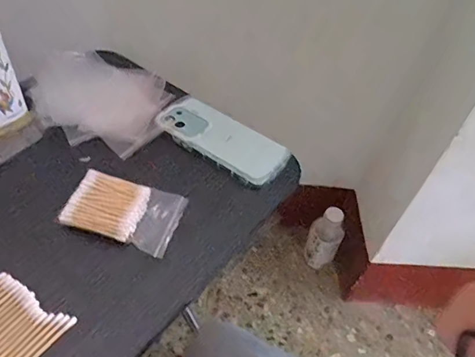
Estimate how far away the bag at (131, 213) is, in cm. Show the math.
Endpoints: (73, 193), (176, 229)
Real size ~ 11.2 cm
Size in the image = sqrt((176 - 73)**2 + (229 - 193)**2) = 109 px
Focal length ~ 420 px
Depth = focal length * real size / size in the image = 420 * 11.2 / 109 = 43.2 cm
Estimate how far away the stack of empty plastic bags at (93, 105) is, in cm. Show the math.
Endpoints: (32, 86), (161, 132)
Real size ~ 17.8 cm
Size in the image = sqrt((161 - 32)**2 + (132 - 86)**2) = 137 px
Depth = focal length * real size / size in the image = 420 * 17.8 / 137 = 54.6 cm
